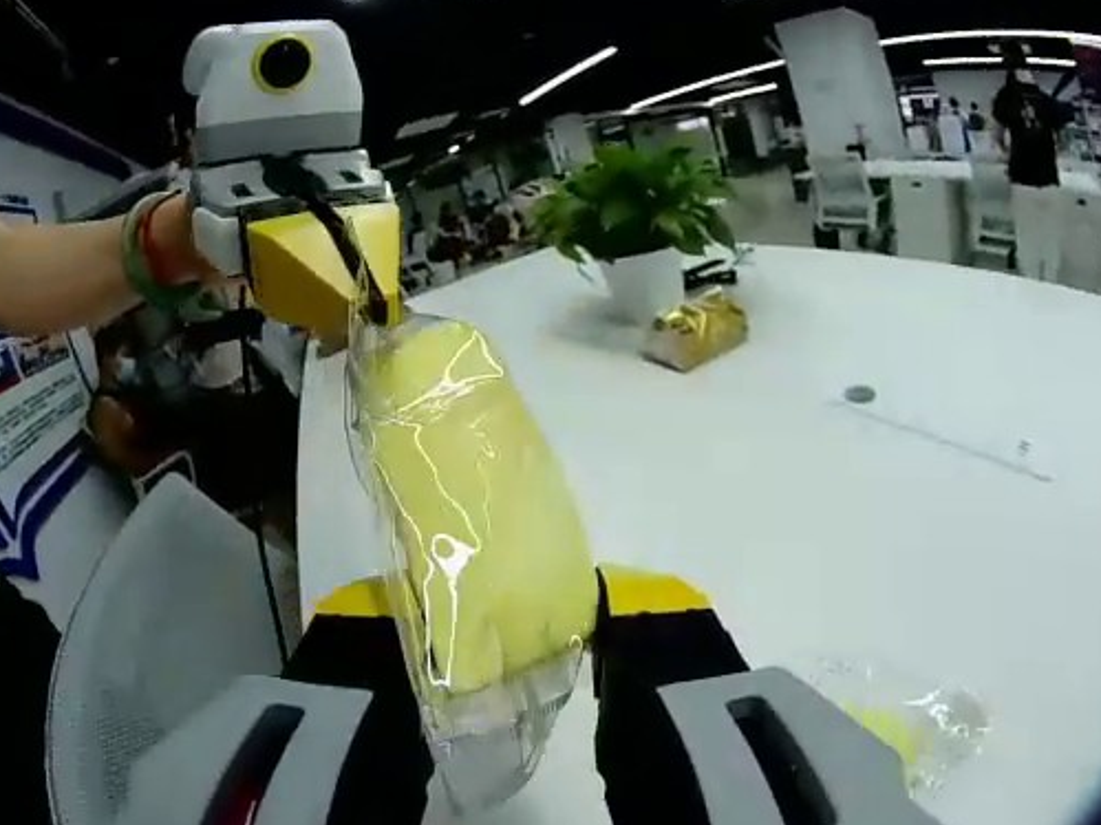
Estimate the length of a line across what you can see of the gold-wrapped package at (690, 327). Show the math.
Real size ≈ 8.4 cm
Edges: (679, 304), (707, 360)
Apparent size = sqrt((707 - 679)^2 + (360 - 304)^2) = 63 px
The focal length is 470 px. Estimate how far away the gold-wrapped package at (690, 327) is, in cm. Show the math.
Distance from the camera = focal length * real size / apparent size = 470 * 8.4 / 63 = 62.7 cm
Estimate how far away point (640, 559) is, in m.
0.334
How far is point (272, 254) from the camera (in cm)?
11.2
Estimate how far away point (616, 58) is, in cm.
465.6
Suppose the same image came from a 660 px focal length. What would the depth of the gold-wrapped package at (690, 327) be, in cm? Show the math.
Distance from the camera = focal length * real size / apparent size = 660 * 8.4 / 63 = 88.0 cm
